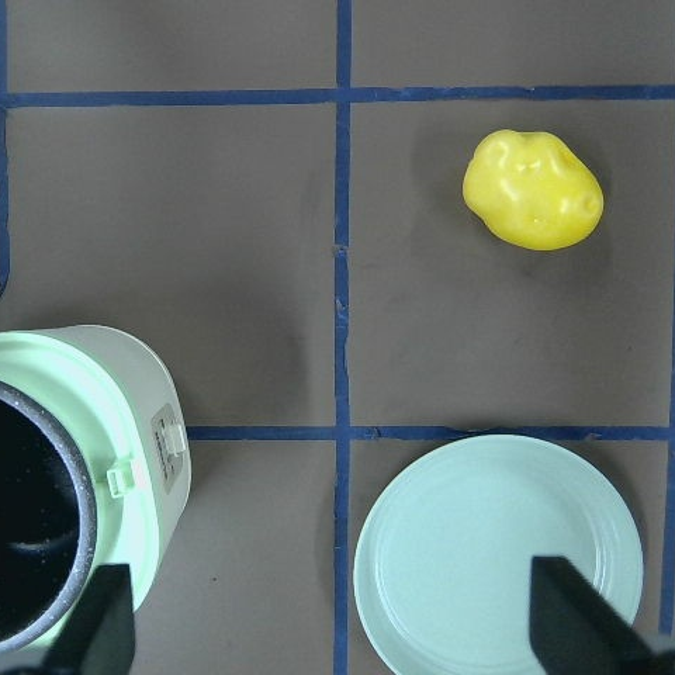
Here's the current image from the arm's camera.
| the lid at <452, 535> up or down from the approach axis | Down |
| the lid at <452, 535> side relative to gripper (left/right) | Right |
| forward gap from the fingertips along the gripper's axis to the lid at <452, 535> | 12 inches |
